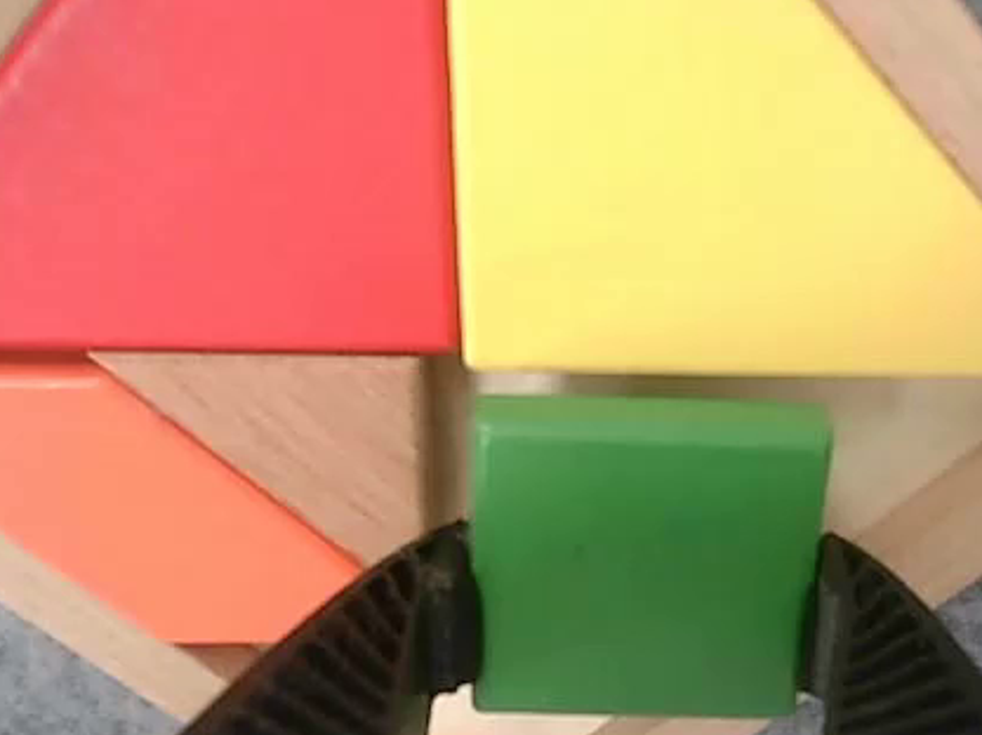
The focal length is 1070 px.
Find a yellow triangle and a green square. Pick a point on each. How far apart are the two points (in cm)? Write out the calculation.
Yellow triangle: pixel (700, 191), depth ≈ 11.0 cm
Green square: pixel (644, 524), depth ≈ 11.2 cm
Difference across the image ≈ 3.5 cm
Depth difference = 11.2 − 11.0 = 0.2 cm
Distance = √(difference across the image² + depth difference²) = √(3.5² + 0.2²) = 3.5 cm
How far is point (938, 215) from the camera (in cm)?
11.1
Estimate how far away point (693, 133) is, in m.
0.11
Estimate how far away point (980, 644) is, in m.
0.15
